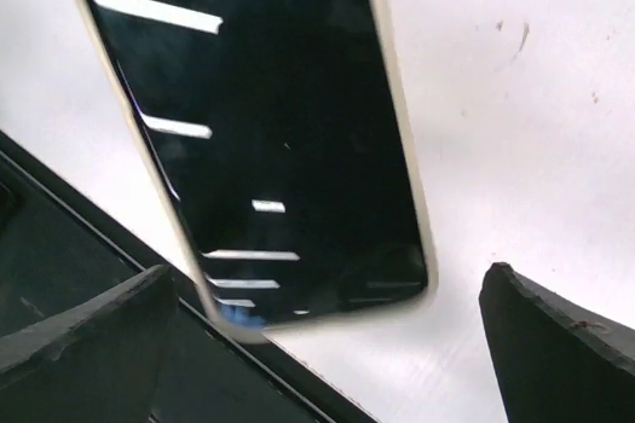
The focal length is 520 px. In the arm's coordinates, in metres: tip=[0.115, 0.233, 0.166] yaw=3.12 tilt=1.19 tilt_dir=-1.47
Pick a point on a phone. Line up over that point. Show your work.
Phone: pixel (253, 69)
Where the gripper would land: (330, 276)
Gap right in the image ≈ -0.005 m
Gap up in the image ≈ 0.043 m
Image right, in the arm's axes = (cos(yaw), sin(yaw)) = (cos(3.12), sin(3.12)) = (-1.000, 0.022)
Image up, in the arm's axes = (-sin(yaw), cos(yaw)) = (-0.022, -1.000)
Move = gap right × image right + gap up × image up = -0.005 × (-1.000, 0.022) + 0.043 × (-0.022, -1.000) = (0.004, -0.043) m
New position = tip + move = (0.115, 0.233) + (0.004, -0.043) = (0.119, 0.190) m
Distance to move = √(0.004² + (-0.043)²) = 0.043 m
Lined up before moving (within 0.02 m)? 0.043 ≥ 0.02, so no
